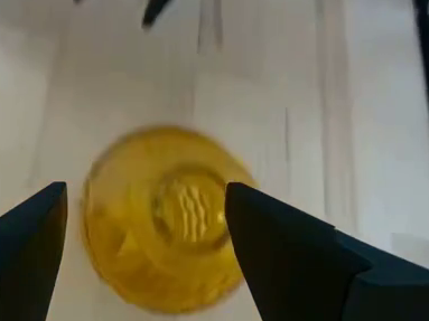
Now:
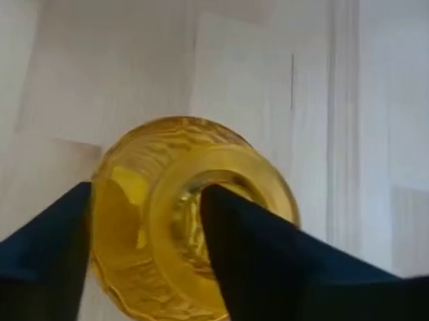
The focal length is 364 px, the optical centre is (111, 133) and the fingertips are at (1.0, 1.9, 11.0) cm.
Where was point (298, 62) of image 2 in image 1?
[291, 116]
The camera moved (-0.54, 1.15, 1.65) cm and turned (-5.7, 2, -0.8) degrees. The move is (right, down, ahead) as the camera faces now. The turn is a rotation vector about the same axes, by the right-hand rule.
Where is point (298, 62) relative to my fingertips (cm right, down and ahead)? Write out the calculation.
Match in image 1: (291, 116)
Lens distortion: small
With the camera's turn undone = (291, 116) rotated by (5.7, -2, 0.8) degrees = (277, 82)
Shift in x = 277 - 298 = -21 px
Pixels from centre = 277 - 111 = 166 px
Depth = (focal length × move right - pixels from centre × move ahead) / shift = (364 × (-0.54) - 166 × 1.65) / (-21) = (-196.56 - 273.9) / (-21) = -470.46 / (-21) = 22.4 cm
Right of the camera = (x - centre x) × depth / focal length = (298 - 111) × 22.4 / 364 = 11.5 cm
Down from the camera = (y - centre y) × depth / focal length = (62 - 133) × 22.4 / 364 = -4.4 cm
Offset = (right, down, depth) - fingertips = (11.5, -4.4, 22.4) - (1.0, 1.9, 11.0) = (10.5, -6.3, 11.4) cm
Would the fingertips close on that exact spot? no
